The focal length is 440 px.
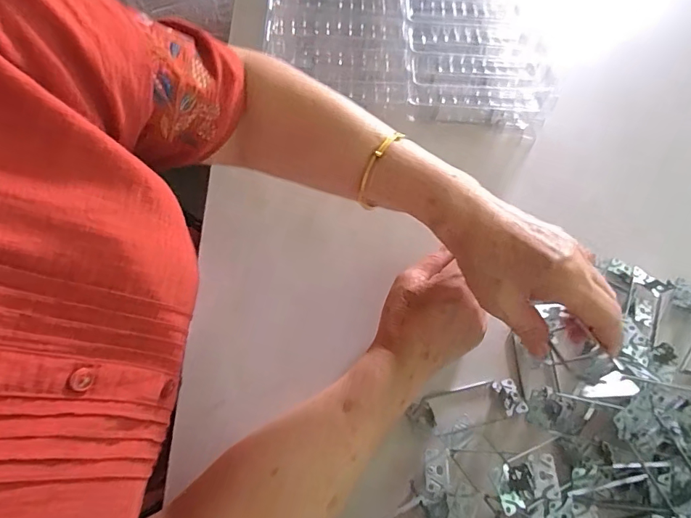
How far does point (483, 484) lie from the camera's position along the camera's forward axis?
1.176 ft

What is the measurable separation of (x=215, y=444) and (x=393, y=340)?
0.579 ft

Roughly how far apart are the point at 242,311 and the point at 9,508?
0.834 ft

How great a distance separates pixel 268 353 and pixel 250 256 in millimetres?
104

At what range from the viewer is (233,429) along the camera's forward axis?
0.390 meters

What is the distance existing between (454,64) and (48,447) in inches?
21.29

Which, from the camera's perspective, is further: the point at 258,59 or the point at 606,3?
the point at 606,3

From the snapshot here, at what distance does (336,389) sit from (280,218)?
7.77 inches

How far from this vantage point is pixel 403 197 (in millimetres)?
339

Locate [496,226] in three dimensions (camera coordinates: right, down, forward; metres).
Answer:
(0.108, -0.023, 0.314)

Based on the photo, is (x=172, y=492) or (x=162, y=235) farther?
(x=172, y=492)

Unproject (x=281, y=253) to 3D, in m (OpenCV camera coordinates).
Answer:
(-0.068, -0.006, 0.468)

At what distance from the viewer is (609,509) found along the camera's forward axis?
0.371 meters

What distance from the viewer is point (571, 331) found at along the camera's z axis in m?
0.368

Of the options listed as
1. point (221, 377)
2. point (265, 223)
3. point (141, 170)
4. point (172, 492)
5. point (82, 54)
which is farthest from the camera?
point (265, 223)

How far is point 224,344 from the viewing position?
1.399 ft

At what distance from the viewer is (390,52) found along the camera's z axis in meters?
0.548

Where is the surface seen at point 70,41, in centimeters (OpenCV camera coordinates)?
(-14.4, -11.4, 23.0)

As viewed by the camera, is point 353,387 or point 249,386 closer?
point 353,387

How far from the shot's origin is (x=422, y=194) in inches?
12.98

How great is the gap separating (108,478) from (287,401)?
18.1cm

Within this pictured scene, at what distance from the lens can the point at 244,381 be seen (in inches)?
16.33

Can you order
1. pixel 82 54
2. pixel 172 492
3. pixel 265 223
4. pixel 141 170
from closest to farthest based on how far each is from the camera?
pixel 82 54 → pixel 141 170 → pixel 172 492 → pixel 265 223
